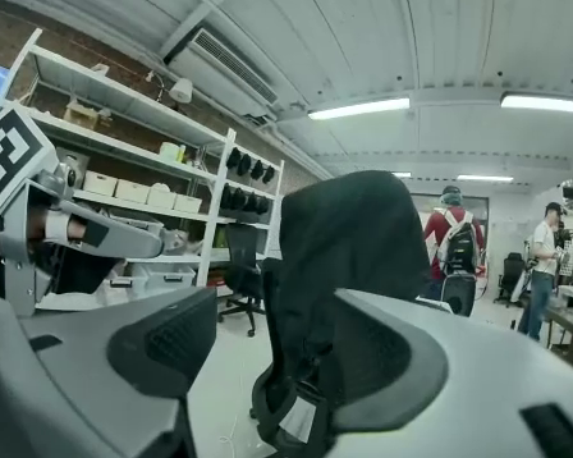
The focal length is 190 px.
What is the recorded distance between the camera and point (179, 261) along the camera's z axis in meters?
1.685

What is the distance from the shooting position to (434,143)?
2945 mm

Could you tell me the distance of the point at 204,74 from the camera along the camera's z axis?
170.1 cm

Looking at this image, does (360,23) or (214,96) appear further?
(214,96)

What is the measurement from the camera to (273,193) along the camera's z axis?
9.872ft

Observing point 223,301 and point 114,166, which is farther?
point 223,301

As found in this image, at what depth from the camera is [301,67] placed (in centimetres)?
180.5

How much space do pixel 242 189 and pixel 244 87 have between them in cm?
133.9

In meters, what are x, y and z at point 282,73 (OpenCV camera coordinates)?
(-0.030, -1.804, 1.820)

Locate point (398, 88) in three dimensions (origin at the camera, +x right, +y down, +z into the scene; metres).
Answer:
(1.444, -1.677, 1.852)

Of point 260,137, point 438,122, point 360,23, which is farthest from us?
point 260,137

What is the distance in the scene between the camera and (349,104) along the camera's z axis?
6.203ft

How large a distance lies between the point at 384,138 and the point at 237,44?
9.852 feet

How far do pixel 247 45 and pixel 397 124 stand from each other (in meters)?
2.574

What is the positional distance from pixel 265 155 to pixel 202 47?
2.220 meters

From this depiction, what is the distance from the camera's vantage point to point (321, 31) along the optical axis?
4.137ft

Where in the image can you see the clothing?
(353, 234)

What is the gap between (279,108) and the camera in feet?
9.177
